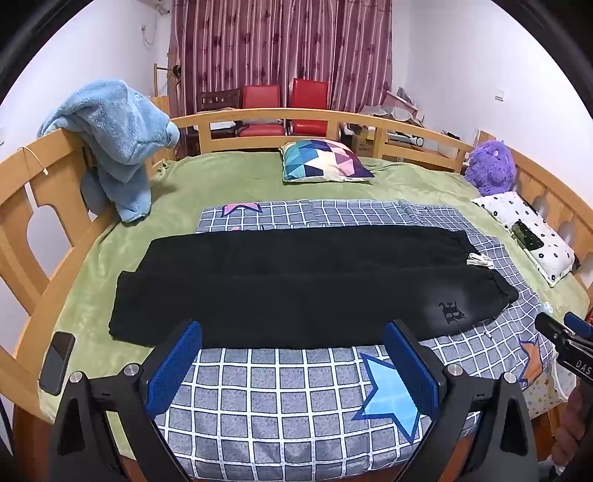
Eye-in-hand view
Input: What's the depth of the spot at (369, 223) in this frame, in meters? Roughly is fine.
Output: Around 0.65 meters
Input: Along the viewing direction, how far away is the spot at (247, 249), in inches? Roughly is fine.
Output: Around 20 inches
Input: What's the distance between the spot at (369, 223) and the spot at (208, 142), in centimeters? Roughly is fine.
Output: Around 90 centimeters
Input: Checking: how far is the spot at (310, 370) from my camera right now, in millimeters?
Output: Around 321 millimeters
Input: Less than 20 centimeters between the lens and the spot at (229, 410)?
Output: No
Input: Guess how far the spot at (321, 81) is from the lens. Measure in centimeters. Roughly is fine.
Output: Around 183 centimeters
